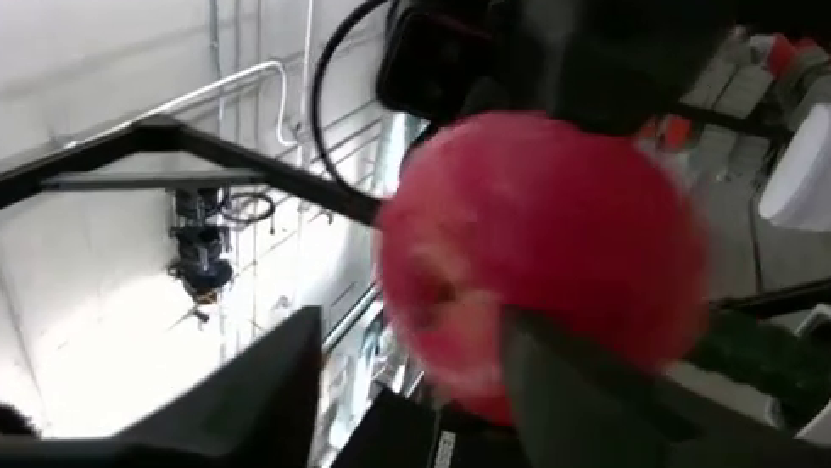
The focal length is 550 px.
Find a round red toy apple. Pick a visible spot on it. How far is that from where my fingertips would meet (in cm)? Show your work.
Where the fingertips would meet: at (411, 325), depth ~ 10.9 cm
Round red toy apple: at (538, 221), depth ~ 10.9 cm
Forward = object depth - fingertip depth = 10.9 - 10.9 = 0.0 cm
Right of the fingertips ~ 2.5 cm
Down from the fingertips ~ -2.1 cm
Distance = sqrt(forward**2 + right**2 + down**2) = sqrt(0.0**2 + 2.5**2 + (-2.1)**2) = 3.3 cm
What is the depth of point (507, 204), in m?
0.11
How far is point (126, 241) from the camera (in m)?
2.78
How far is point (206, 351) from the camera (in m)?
3.63
